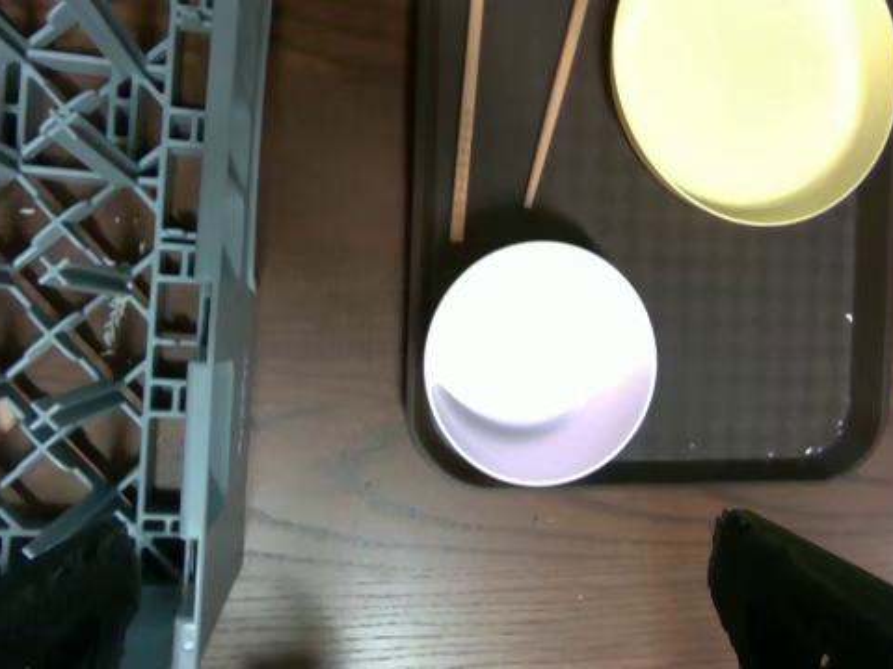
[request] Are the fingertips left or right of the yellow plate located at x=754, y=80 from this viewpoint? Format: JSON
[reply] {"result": "left"}
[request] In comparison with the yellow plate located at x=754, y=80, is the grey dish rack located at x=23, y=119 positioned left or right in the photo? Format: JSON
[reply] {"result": "left"}
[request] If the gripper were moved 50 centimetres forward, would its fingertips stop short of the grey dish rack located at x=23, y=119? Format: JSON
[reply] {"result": false}
